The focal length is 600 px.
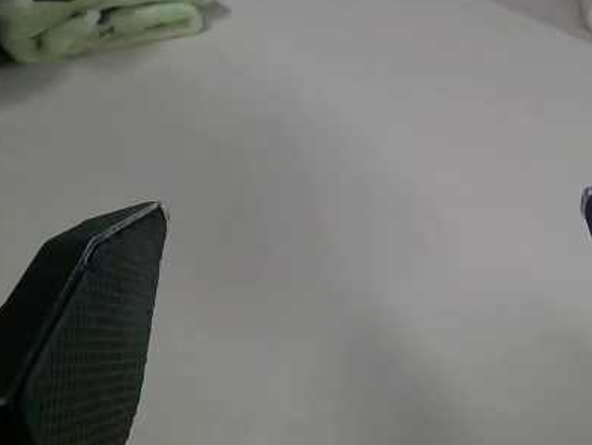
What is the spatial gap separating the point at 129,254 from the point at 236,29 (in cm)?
41.0

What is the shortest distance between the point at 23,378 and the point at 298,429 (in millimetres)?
159

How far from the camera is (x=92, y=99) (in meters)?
0.37

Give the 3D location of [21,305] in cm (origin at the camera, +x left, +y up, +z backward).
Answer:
(3.0, -0.9, -6.7)

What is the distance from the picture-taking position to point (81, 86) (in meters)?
0.39

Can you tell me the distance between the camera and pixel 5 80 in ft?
1.28

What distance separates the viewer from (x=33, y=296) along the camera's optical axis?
67 mm

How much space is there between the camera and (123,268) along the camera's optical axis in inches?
3.21

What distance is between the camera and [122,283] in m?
0.08

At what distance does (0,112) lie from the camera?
361mm

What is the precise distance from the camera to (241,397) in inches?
8.45

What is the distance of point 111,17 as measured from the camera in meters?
0.42

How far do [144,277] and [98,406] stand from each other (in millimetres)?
21

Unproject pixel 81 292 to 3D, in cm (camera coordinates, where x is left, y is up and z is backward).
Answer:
(2.4, -0.8, -6.9)

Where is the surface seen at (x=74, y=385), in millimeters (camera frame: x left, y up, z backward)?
(25, -18, -68)
